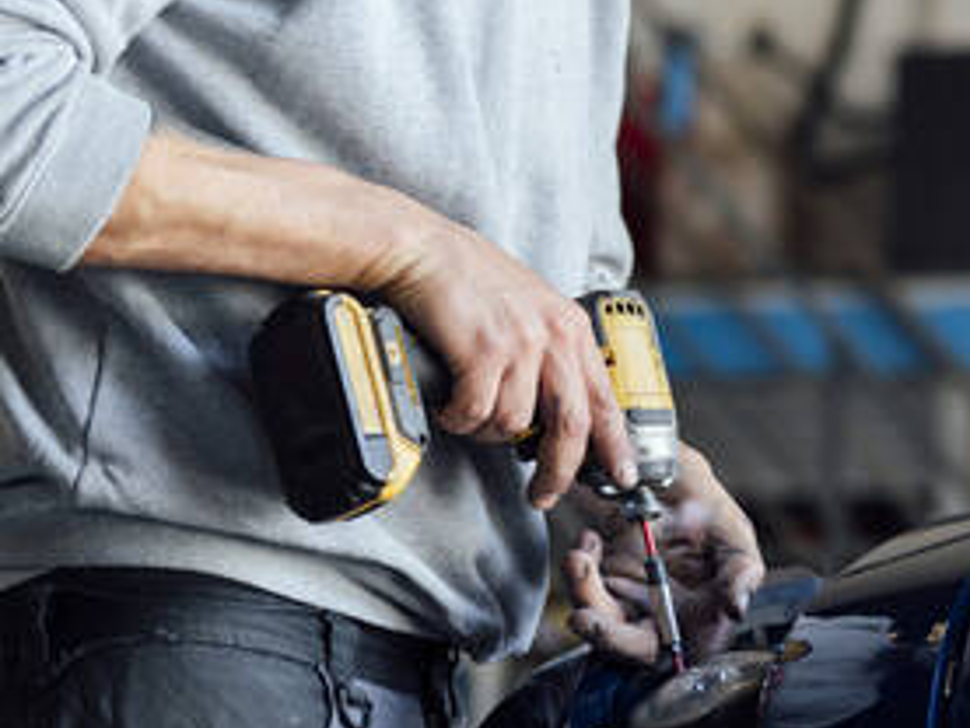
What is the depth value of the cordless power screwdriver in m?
1.46
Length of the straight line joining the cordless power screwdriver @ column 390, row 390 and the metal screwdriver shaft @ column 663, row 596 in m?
0.20
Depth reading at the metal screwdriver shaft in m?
1.60
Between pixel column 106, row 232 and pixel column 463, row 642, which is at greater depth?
pixel column 463, row 642
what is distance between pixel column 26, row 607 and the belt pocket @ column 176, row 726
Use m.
0.10
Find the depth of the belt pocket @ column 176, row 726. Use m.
1.46
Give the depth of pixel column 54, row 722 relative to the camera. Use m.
1.46
